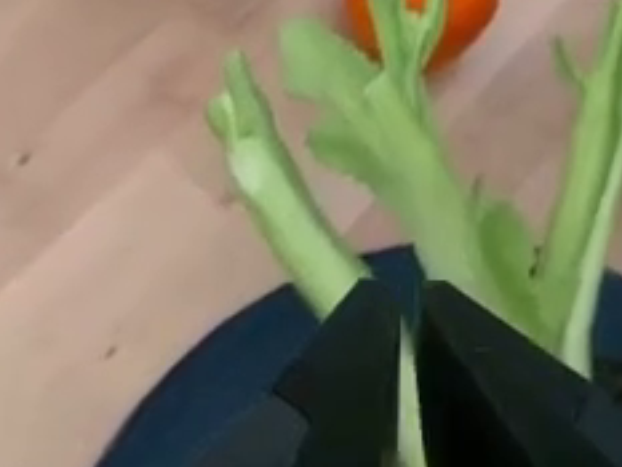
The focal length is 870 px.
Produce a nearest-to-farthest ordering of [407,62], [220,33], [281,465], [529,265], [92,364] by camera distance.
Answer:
[281,465], [407,62], [529,265], [92,364], [220,33]

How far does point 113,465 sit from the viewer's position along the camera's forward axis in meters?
0.383

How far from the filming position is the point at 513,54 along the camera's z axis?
17.68 inches

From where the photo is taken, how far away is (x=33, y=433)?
0.386 meters

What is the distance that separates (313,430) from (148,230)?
1.153 feet

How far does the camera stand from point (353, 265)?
0.825 feet

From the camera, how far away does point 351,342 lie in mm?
85

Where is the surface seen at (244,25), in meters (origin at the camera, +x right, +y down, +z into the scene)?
(-0.034, -0.107, 0.439)

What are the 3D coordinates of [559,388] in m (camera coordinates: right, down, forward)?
(0.021, 0.013, 0.075)

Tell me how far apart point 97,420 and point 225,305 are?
7.5 centimetres

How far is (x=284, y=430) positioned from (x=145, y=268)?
1.137 feet

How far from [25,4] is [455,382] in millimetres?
403

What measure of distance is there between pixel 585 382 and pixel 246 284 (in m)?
0.339

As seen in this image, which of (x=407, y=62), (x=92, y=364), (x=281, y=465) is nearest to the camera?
(x=281, y=465)

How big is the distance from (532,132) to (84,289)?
0.769 feet

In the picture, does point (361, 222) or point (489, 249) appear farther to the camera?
point (361, 222)

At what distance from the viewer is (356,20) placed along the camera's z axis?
1.372 feet

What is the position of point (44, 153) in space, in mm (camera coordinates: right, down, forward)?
(-128, -39, 414)

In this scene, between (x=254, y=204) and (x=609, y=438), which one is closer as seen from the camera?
(x=609, y=438)

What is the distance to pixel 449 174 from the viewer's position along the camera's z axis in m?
0.229

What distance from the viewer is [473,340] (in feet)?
0.281

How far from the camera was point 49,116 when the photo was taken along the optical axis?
16.48 inches

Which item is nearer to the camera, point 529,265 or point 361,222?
point 529,265
